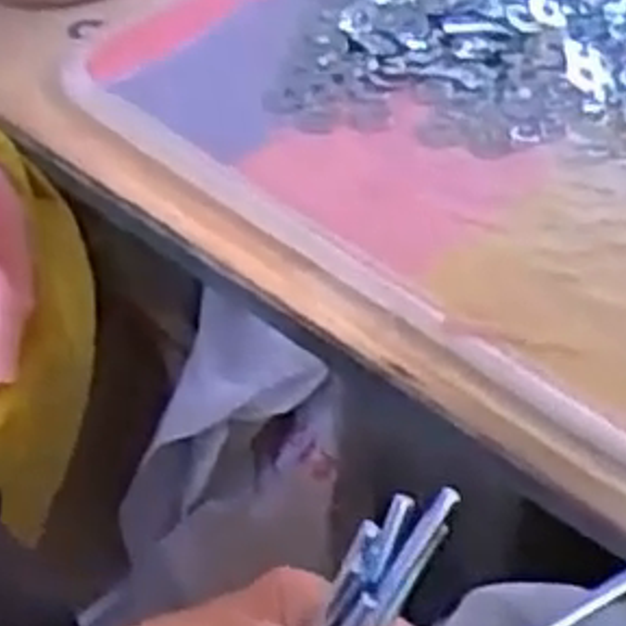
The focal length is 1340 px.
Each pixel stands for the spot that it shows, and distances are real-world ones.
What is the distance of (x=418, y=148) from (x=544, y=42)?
3.31 inches

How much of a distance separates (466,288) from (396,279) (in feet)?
0.09

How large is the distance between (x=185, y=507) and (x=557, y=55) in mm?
330

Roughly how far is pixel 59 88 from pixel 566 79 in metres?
0.23

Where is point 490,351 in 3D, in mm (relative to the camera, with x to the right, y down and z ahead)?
(67, 14, 504)

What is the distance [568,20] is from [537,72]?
0.04 meters

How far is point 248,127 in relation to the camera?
0.60 m

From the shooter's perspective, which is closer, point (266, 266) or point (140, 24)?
point (266, 266)

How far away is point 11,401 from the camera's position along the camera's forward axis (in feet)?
2.13

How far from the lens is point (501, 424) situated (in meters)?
0.49

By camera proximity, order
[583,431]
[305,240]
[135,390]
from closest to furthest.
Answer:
1. [583,431]
2. [305,240]
3. [135,390]

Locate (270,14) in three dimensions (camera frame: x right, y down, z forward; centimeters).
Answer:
(-2.1, -14.8, 65.2)

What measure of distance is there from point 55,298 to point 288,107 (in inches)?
6.43

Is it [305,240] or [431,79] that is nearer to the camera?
[305,240]

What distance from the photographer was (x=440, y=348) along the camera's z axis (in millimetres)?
507

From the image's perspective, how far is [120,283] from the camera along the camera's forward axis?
757mm

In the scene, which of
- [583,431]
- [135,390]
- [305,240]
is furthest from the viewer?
[135,390]

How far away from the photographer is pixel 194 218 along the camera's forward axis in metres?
0.57

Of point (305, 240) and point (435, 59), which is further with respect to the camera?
point (435, 59)

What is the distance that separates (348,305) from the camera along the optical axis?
0.53 m

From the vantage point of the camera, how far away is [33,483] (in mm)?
627

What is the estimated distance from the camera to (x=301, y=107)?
23.85 inches

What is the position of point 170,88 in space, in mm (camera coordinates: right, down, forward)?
(-66, -104, 616)
